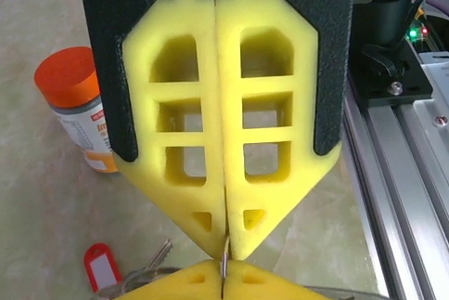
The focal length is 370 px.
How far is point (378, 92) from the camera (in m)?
0.350
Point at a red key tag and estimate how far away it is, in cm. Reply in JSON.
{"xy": [99, 261], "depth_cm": 28.3}
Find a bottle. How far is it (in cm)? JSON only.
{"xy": [66, 80], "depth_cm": 26.4}
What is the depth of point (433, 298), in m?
0.239
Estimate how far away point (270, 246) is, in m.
0.275
